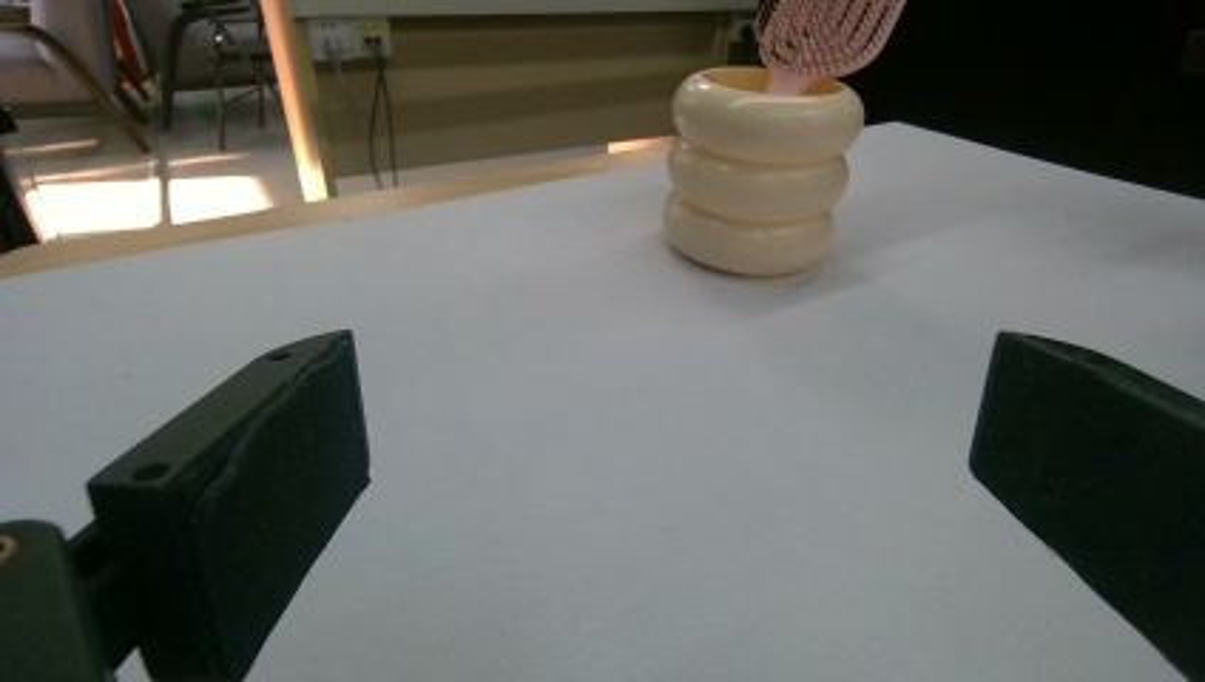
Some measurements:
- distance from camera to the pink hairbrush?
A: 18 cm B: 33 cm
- B
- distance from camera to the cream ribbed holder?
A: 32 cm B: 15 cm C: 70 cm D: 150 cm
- A
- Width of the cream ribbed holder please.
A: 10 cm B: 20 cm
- A
